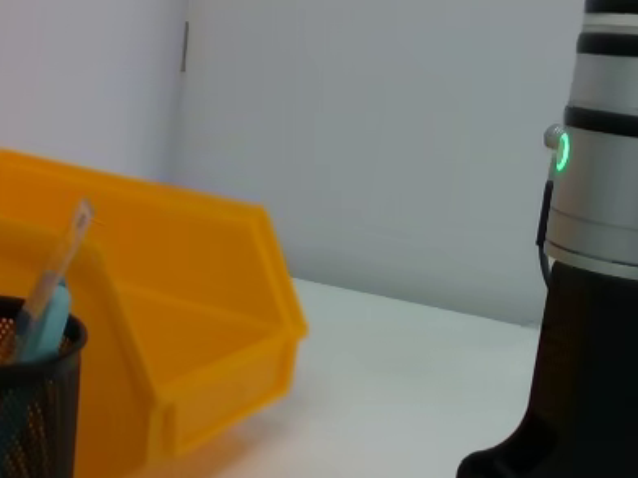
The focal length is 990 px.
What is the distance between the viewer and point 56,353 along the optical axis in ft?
1.076

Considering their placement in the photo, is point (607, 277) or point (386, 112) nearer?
point (607, 277)

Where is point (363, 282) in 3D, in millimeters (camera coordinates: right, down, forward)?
(40, 38, 880)

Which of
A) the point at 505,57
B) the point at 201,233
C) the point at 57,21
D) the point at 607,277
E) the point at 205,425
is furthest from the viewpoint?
the point at 505,57

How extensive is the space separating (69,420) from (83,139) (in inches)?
17.49

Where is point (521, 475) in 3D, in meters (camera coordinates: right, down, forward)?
(0.064, 0.075, 0.308)

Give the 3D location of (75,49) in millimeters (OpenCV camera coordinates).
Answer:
(-172, -134, 723)

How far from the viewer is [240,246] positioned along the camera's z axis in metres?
0.528

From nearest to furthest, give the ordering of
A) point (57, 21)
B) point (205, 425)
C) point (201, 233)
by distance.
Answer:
point (205, 425), point (201, 233), point (57, 21)

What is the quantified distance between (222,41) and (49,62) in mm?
228

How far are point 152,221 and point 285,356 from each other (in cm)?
10.9

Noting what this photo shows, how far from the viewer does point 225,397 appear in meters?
0.461

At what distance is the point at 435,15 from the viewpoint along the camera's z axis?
2.708 feet

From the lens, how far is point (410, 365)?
0.678 m

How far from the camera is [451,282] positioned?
2.797 feet

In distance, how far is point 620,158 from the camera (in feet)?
0.932

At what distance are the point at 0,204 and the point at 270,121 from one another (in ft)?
1.106

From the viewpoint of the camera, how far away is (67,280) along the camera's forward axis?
423 millimetres

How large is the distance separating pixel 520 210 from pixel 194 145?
0.301 metres

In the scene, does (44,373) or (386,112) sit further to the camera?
(386,112)

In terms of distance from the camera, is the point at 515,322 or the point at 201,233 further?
the point at 515,322

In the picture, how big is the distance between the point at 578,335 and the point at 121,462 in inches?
8.44

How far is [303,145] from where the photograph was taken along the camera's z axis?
88.0 cm
